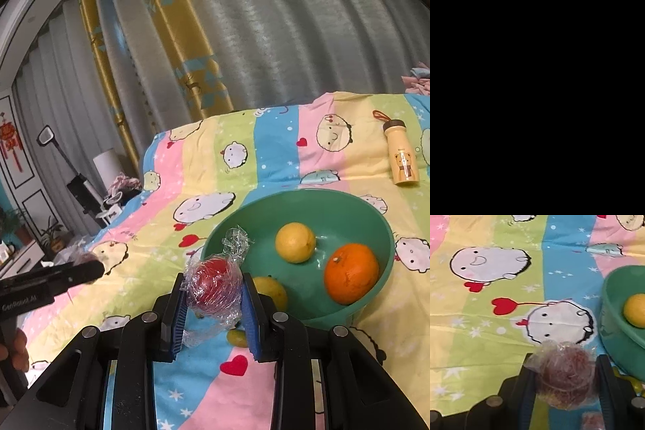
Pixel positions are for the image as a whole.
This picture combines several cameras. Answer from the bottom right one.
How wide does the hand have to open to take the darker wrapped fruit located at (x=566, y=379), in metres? Something like 0.028 m.
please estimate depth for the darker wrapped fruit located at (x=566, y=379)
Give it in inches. Roughly 3.8 in from the viewpoint.
